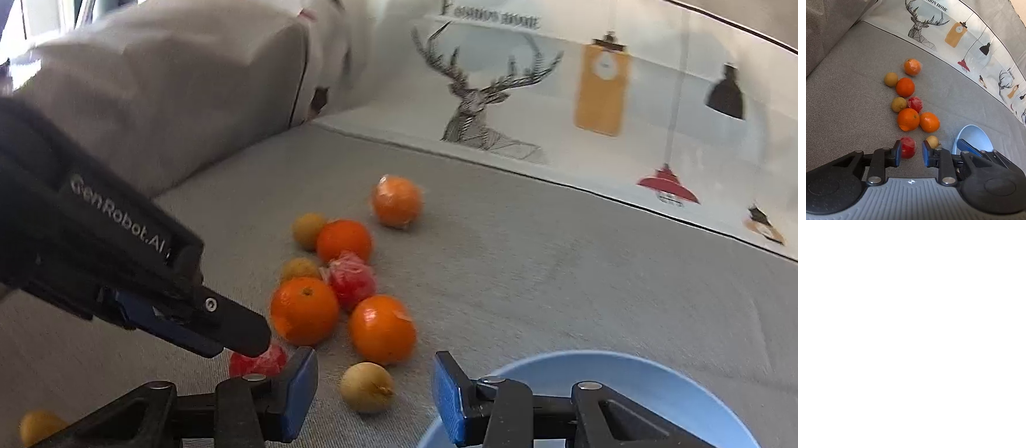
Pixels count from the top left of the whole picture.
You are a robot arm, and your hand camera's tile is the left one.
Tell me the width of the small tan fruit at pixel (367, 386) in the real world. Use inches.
1.1 in
